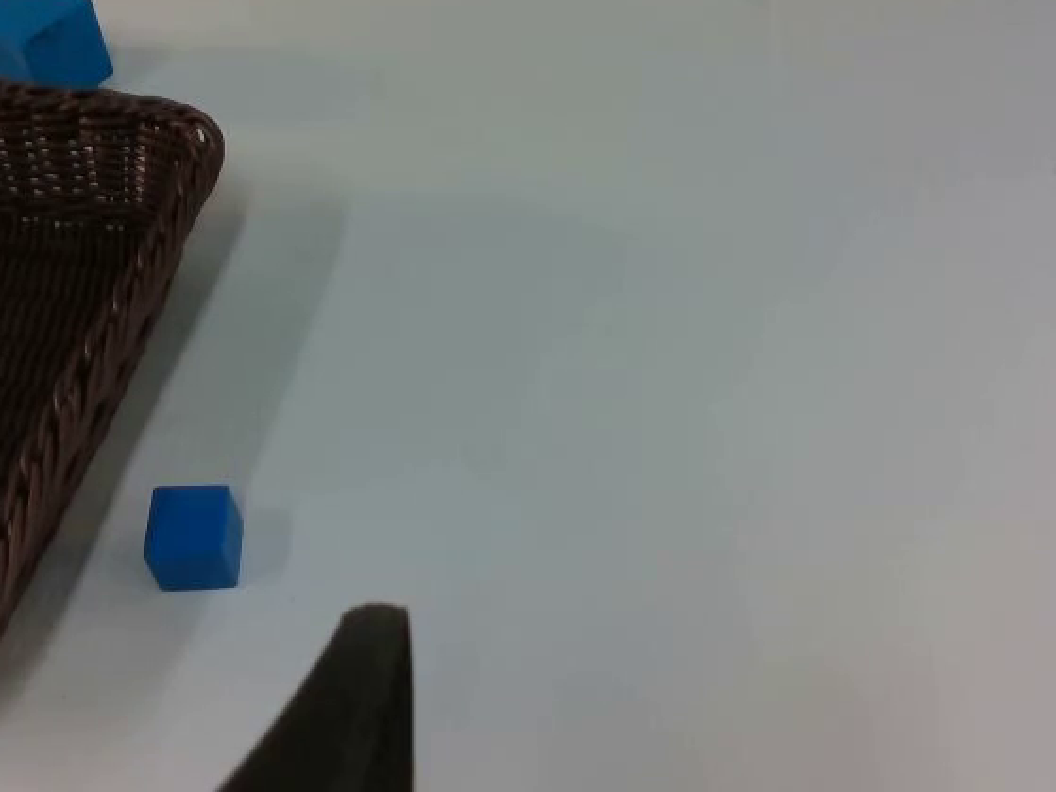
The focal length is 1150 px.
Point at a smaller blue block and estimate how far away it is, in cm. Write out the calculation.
Pixel: (191, 535)
Opposite edges: (193, 486), (193, 590)
Span in the image = 590 - 486 = 104 px
Actual span ~ 4.1 cm
Distance from the camera = focal length * actual span / span in the image = 1150 * 4.1 / 104 = 45.3 cm
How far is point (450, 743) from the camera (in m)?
0.406
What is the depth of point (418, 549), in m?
0.459
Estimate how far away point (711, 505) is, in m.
0.470
